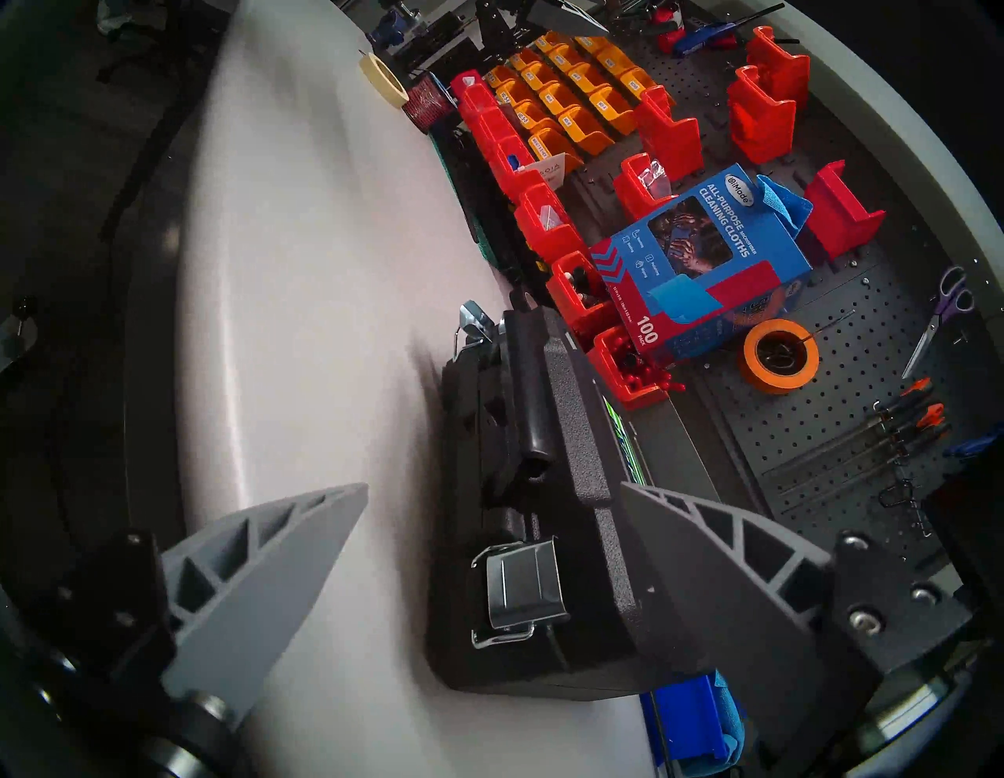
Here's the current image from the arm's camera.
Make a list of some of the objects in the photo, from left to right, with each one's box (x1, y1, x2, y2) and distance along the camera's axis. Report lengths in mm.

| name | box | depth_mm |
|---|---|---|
| beige masking tape roll | [359, 53, 409, 109] | 605 |
| red plastic bin | [515, 183, 587, 266] | 625 |
| yellow plastic bin | [520, 62, 559, 92] | 823 |
| yellow plastic bin | [529, 127, 583, 173] | 790 |
| yellow plastic bin | [539, 83, 581, 116] | 787 |
| red plastic bin | [546, 251, 620, 351] | 560 |
| yellow plastic bin | [547, 44, 586, 74] | 785 |
| yellow plastic bin | [559, 106, 613, 156] | 766 |
| yellow plastic bin | [568, 62, 610, 96] | 758 |
| yellow plastic bin | [590, 86, 637, 135] | 736 |
| yellow plastic bin | [595, 45, 636, 78] | 716 |
| red plastic bin | [613, 153, 676, 221] | 571 |
| yellow plastic bin | [620, 67, 675, 107] | 676 |
| red plastic bin | [635, 85, 704, 181] | 593 |
| blue screwdriver | [673, 2, 785, 58] | 576 |
| red plastic bin | [728, 65, 797, 164] | 518 |
| orange tape roll | [739, 319, 820, 394] | 550 |
| red plastic bin | [746, 25, 810, 108] | 496 |
| red plastic bin | [804, 160, 886, 260] | 461 |

